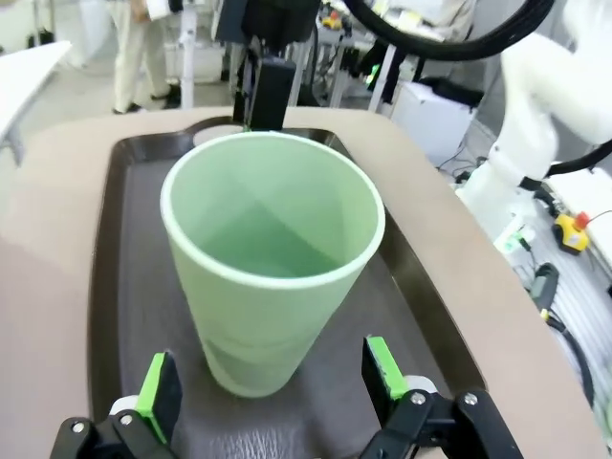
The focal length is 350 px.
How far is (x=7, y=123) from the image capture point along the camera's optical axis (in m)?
0.44

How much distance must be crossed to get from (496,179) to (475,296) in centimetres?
30.2

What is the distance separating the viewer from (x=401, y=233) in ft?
1.10

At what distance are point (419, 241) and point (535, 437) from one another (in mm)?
250

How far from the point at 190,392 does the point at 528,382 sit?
312 mm

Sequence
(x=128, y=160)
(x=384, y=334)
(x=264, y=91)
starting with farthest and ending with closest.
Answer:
(x=128, y=160), (x=384, y=334), (x=264, y=91)

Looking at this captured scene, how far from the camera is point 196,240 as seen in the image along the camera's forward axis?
6.61 inches

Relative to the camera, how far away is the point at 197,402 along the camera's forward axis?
0.723ft

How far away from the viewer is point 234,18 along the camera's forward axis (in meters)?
0.25

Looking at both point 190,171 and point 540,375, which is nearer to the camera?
point 190,171

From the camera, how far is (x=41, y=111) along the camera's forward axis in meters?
1.97

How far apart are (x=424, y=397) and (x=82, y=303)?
0.27m

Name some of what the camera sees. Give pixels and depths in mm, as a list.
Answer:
- sage green tumbler (270, 252): 213 mm

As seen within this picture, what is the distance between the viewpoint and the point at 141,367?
0.23m

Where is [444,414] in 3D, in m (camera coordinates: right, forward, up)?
(0.044, 0.090, -0.054)

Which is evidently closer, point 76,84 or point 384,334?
point 384,334

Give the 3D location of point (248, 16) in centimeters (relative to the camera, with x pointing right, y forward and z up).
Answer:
(-4.2, 24.5, 18.3)

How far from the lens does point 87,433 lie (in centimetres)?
7.7
